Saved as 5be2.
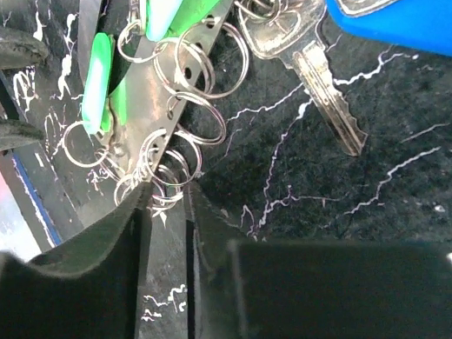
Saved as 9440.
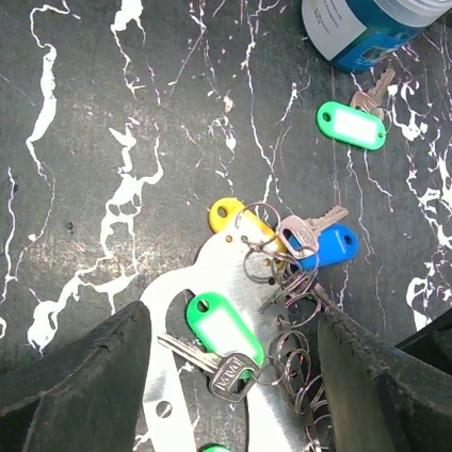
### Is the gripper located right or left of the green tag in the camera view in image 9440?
left

